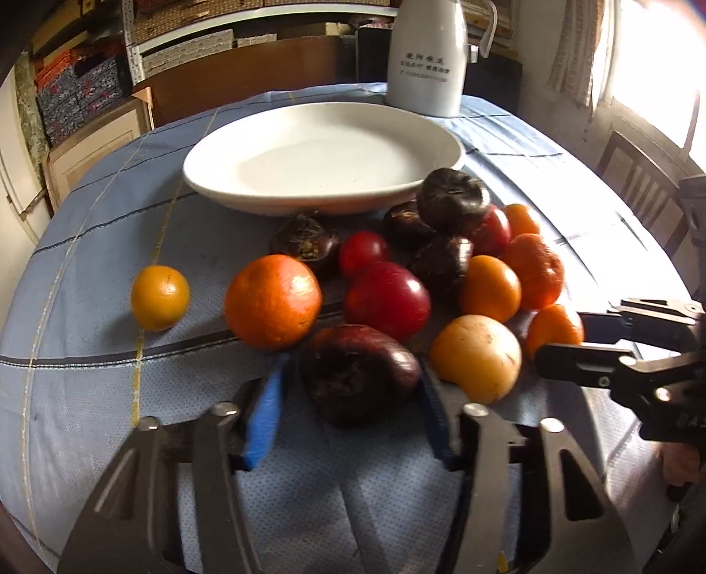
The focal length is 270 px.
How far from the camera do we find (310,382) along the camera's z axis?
0.102 m

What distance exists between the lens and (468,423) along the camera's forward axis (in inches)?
2.77

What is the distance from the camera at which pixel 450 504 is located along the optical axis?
8.4 centimetres

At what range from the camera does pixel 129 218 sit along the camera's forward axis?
0.668 ft

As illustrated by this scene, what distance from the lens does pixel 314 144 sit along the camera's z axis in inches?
10.42

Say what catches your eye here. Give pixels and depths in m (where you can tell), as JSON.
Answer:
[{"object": "empty white oval plate", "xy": [324, 155], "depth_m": 0.247}, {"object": "tall white jug", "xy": [426, 58]}, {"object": "dark purple fruit", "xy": [358, 375], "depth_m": 0.096}, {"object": "wooden chair", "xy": [640, 190]}]

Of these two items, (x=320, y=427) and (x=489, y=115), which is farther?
(x=489, y=115)

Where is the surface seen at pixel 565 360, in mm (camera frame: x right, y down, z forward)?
(100, 32, 94)

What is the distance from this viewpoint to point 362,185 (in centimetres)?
20.3

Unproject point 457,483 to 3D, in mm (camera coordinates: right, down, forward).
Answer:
(48, 84, 90)

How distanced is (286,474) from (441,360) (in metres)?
0.082

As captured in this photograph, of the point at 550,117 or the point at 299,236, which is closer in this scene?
the point at 299,236

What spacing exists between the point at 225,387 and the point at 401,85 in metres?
0.489

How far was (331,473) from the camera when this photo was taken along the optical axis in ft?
0.313

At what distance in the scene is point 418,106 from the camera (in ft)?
1.227

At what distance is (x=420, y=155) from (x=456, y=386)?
228 millimetres

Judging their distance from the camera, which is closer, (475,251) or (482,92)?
(475,251)

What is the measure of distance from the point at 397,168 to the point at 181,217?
199 mm
